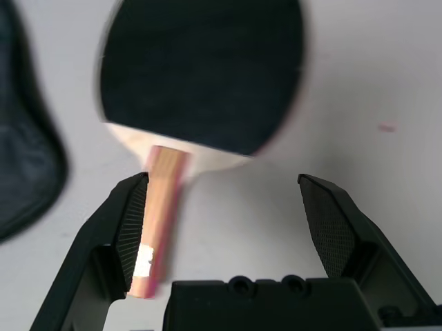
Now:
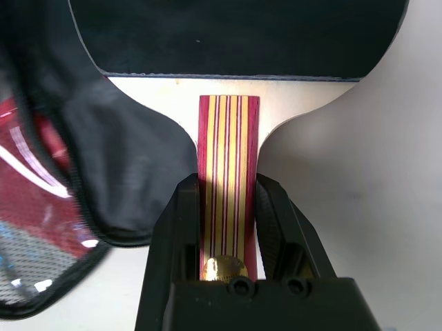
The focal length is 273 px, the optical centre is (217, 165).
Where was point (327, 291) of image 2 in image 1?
on the gripper
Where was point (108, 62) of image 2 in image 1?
moved
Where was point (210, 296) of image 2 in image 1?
on the gripper
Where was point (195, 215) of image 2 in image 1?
on the gripper
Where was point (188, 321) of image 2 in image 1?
on the gripper
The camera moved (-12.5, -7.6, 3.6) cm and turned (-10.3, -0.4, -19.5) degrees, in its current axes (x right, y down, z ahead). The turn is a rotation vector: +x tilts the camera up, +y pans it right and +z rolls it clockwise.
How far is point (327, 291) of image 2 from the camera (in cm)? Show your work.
In image 1: it moves with the camera, so can't triangulate
Estimated depth ≈ 6.6 cm
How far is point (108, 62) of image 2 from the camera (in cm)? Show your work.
In image 1: it moved, so can't triangulate
Estimated depth ≈ 12.2 cm
